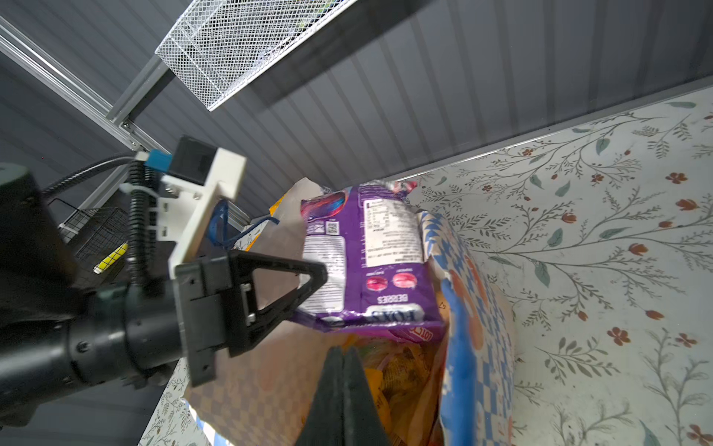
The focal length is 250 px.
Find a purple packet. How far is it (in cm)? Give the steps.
Pixel: (374, 298)
Edge pixels: (366, 334), (379, 181)
Size in the image = √((379 − 366)² + (334 − 181)²) = 154 px
Real size ≈ 13.3 cm
Depth = focal length × real size / size in the image = 250 × 13.3 / 154 = 21.6 cm
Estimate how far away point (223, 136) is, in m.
0.67
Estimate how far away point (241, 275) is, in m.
0.17
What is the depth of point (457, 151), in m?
0.57
